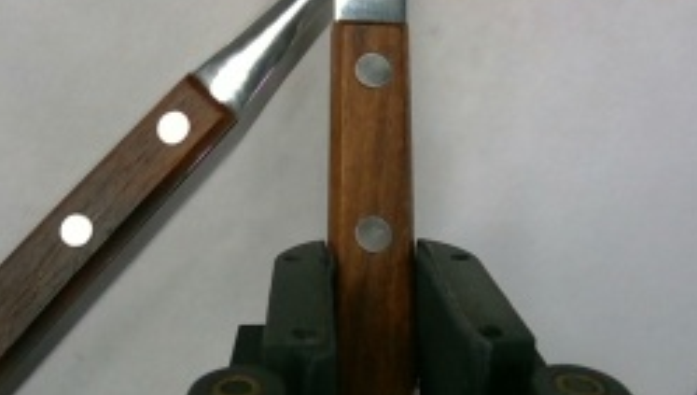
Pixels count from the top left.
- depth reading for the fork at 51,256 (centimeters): 11
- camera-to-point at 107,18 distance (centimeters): 13
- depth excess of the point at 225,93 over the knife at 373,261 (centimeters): 3
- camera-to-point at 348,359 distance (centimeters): 9
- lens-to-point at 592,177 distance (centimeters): 13
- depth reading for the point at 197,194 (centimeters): 12
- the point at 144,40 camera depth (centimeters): 13
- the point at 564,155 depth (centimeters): 13
